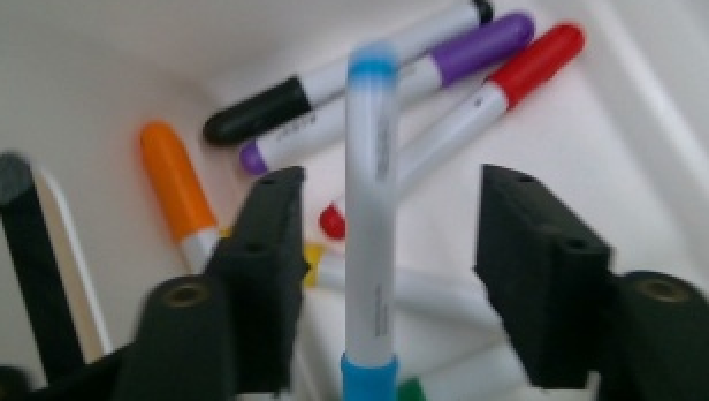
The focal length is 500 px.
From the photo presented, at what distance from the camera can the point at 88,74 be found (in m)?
0.149

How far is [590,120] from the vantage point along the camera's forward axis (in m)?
0.211

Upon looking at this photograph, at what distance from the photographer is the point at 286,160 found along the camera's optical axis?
20.1 cm

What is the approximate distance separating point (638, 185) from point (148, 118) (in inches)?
7.68

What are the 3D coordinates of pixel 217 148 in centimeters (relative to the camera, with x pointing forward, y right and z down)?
(20.9, -5.8, -2.2)

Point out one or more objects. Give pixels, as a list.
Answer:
- blue marker (369, 240)

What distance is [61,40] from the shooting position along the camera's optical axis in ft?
0.446

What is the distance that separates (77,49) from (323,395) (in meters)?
0.149

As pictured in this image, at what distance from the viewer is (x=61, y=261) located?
0.121 meters

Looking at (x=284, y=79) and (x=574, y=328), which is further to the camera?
(x=284, y=79)

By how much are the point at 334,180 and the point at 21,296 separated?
12.2 centimetres

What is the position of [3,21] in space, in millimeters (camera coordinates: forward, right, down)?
(118, -86, -44)

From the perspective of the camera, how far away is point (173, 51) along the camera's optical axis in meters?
0.175

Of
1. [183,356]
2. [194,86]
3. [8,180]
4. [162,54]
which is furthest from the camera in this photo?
[194,86]

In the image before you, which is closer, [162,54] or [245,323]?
[245,323]

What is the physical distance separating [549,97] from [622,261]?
73 millimetres

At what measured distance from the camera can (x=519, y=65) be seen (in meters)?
0.201

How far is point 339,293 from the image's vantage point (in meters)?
0.204
